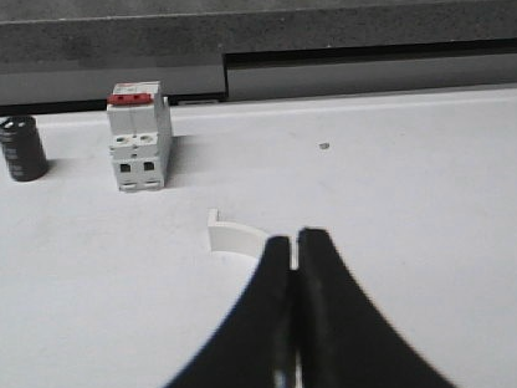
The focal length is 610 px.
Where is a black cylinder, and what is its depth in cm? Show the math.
Pixel: (18, 136)
Edges: (12, 117), (33, 180)
Size in pixels = √((33 − 12)² + (180 − 117)²) = 66 px
Physical size ≈ 5.1 cm
Distance = focal length × physical size / size in pixels = 610 × 5.1 / 66 = 47.1 cm
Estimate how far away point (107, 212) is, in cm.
45.0
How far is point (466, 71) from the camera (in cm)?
59.8
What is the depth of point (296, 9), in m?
0.542
